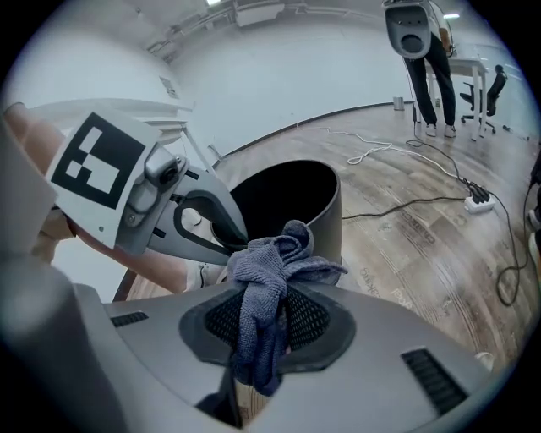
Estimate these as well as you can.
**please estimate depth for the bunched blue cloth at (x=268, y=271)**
roughly 8.4 centimeters

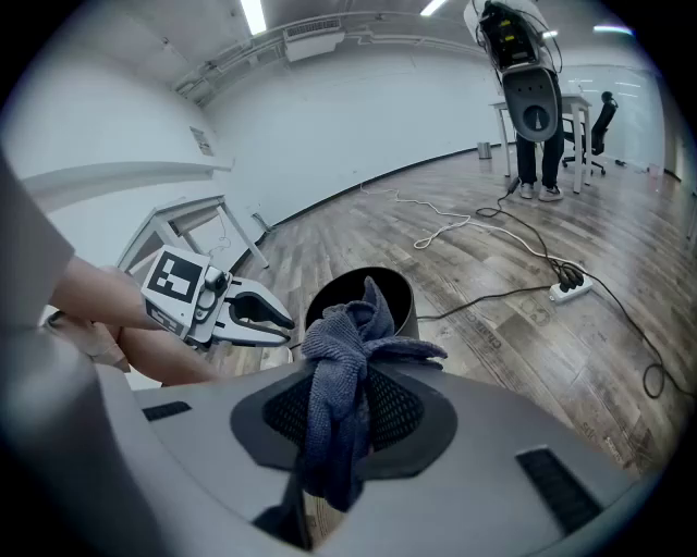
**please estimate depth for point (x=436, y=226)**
roughly 89.9 centimeters

